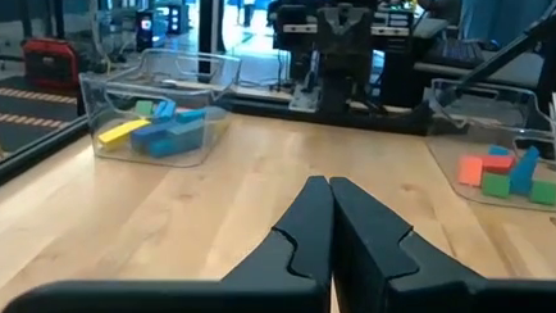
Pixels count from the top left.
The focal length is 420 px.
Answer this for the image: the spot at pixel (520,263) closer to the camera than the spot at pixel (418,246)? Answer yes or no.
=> No
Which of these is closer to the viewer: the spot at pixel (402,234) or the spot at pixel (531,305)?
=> The spot at pixel (531,305)
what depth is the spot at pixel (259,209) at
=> 46.3 cm
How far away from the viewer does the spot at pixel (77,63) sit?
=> 363.1 cm
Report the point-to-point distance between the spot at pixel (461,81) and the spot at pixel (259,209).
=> 46.9 cm
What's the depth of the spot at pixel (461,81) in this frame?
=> 71.8 cm
